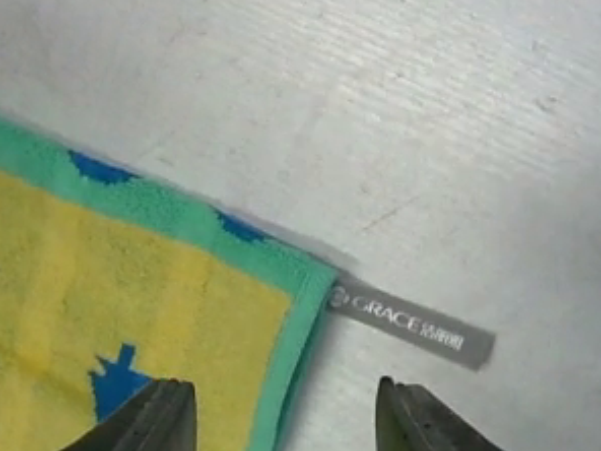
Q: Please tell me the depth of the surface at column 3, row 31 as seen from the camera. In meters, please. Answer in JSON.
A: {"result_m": 0.304}
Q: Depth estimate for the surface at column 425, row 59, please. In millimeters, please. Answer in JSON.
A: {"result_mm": 252}
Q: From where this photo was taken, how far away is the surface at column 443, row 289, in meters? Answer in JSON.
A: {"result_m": 0.254}
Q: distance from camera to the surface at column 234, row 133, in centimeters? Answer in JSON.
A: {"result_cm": 27.5}
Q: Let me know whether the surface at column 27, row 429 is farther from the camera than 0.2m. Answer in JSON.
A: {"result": true}
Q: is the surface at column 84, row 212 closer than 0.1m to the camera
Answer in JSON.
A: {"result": false}
